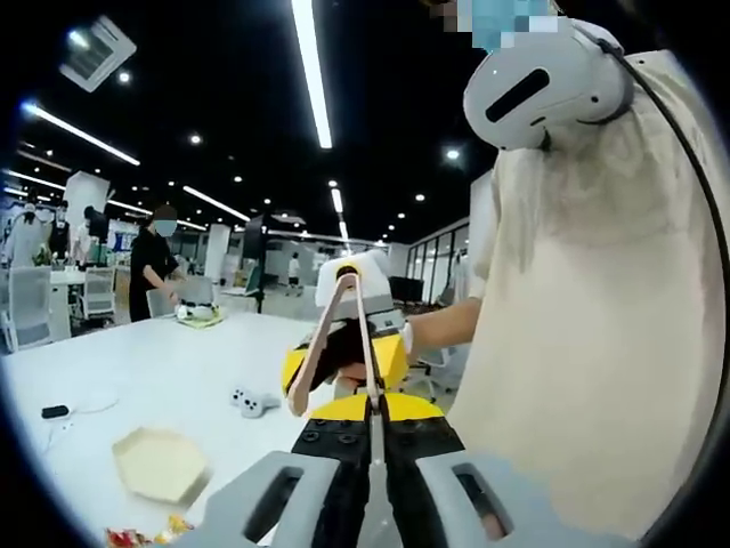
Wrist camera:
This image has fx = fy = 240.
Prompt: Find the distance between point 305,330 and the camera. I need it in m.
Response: 1.52

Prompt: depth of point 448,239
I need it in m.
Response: 4.77

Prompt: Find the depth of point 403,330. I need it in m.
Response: 0.18

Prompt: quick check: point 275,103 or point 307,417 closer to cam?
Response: point 307,417

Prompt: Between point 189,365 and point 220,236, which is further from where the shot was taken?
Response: point 220,236

